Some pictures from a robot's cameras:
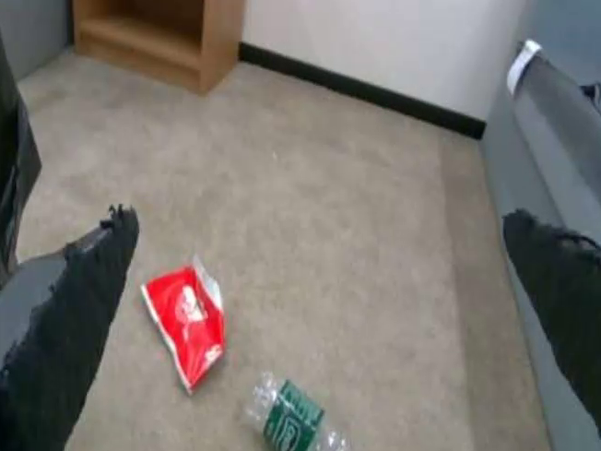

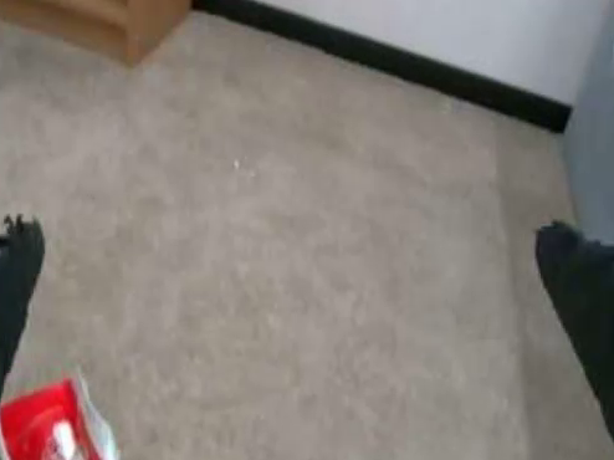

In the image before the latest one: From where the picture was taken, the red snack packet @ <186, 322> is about 61.4 cm away.
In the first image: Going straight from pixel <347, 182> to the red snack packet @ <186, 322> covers 56.2 cm.
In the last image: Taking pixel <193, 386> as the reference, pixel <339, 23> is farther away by 70.2 cm.
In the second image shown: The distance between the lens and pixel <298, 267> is 79.8 cm.
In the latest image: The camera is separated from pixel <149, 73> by 108.8 cm.
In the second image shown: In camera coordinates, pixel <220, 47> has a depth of 123.8 cm.
